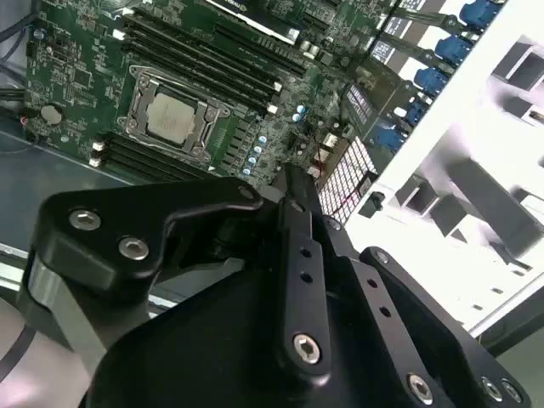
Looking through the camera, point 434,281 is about 18.8 inches away.
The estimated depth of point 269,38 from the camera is 11.8 inches.
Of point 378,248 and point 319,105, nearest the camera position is point 378,248.
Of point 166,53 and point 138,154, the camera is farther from point 138,154.
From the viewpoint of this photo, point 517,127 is 13.6 inches away.
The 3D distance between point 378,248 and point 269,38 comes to 9.6 inches.
